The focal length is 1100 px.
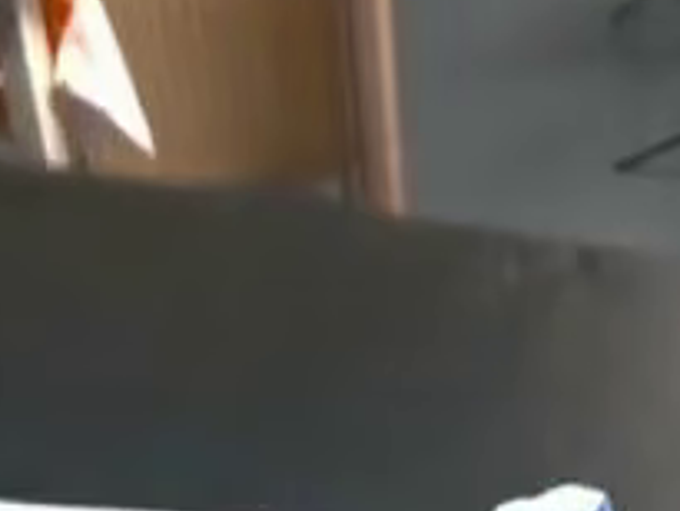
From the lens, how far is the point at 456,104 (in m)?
2.717

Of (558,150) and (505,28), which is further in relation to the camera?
(505,28)

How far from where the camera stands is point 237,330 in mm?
443

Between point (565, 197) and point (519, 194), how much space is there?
98mm

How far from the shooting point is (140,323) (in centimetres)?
45.2

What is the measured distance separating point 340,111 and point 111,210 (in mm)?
1585

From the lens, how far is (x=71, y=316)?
0.461 metres

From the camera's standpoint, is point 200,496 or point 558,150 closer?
point 200,496

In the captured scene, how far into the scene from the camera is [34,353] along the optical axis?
43.9 centimetres

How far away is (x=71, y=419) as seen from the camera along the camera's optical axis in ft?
1.321

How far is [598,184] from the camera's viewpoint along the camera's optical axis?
229.2cm

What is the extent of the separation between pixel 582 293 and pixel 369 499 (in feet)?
0.481

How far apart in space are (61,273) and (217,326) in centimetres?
8.5

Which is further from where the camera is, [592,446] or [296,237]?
[296,237]

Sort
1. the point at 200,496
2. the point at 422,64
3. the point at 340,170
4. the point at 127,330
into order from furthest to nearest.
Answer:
the point at 422,64 > the point at 340,170 > the point at 127,330 > the point at 200,496

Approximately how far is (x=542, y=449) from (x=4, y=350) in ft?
0.703

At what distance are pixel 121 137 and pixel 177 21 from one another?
0.663m

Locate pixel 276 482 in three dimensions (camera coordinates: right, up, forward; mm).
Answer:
(-20, -76, 366)

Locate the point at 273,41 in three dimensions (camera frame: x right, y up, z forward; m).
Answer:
(-0.112, 0.381, 2.009)

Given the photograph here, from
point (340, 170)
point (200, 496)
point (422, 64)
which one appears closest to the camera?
point (200, 496)

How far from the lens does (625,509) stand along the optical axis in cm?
34.1

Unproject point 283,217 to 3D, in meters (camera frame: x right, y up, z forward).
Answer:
(-0.025, 0.017, 0.519)

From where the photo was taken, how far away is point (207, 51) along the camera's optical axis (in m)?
1.997
